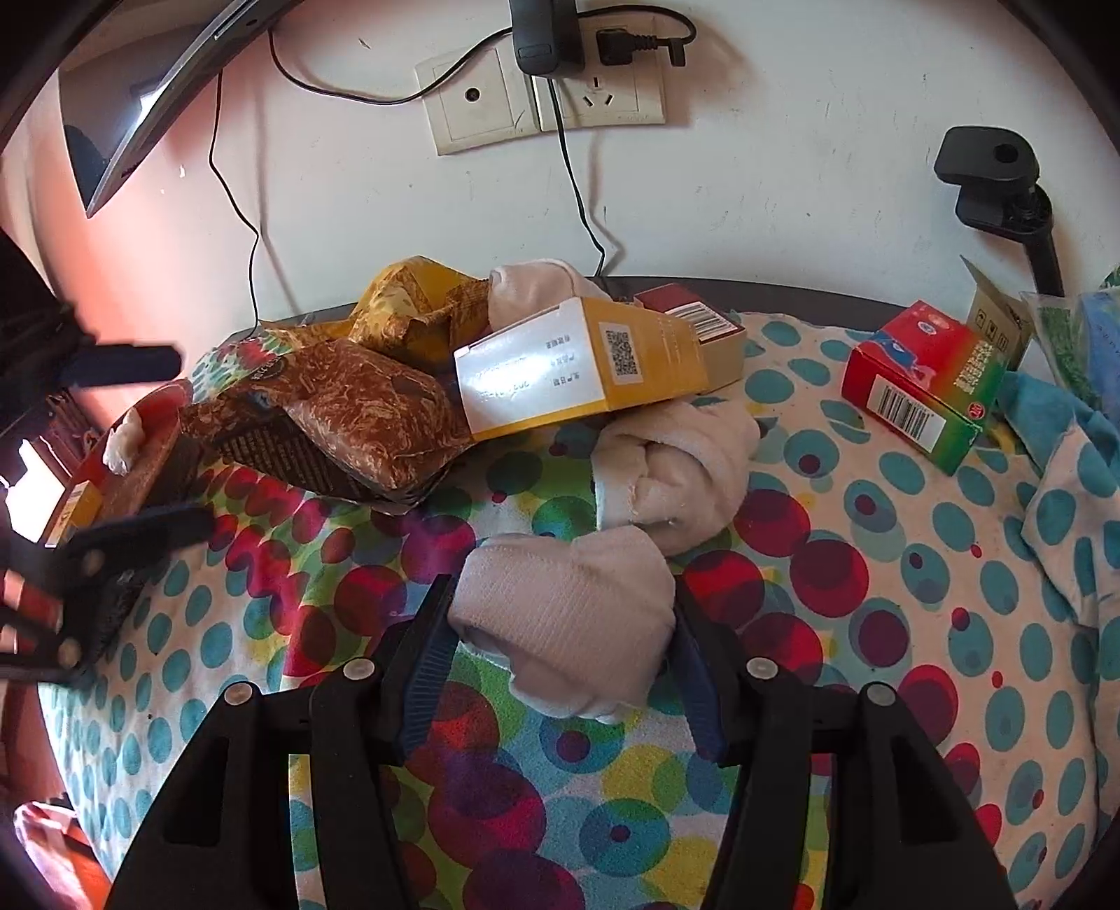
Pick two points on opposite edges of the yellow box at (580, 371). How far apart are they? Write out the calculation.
Physical size ≈ 2.9 cm
Opposite edges: (565, 301), (590, 413)
Size in pixels = √((590 − 565)² + (413 − 301)²) = 115 px
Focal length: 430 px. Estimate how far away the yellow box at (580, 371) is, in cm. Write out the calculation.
Depth = focal length × physical size / size in pixels = 430 × 2.9 / 115 = 10.8 cm
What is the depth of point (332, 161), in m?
0.269
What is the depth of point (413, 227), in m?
0.315
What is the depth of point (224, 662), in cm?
13.6
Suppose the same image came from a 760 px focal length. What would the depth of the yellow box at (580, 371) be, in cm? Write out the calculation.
Depth = focal length × physical size / size in pixels = 760 × 2.9 / 115 = 19.2 cm
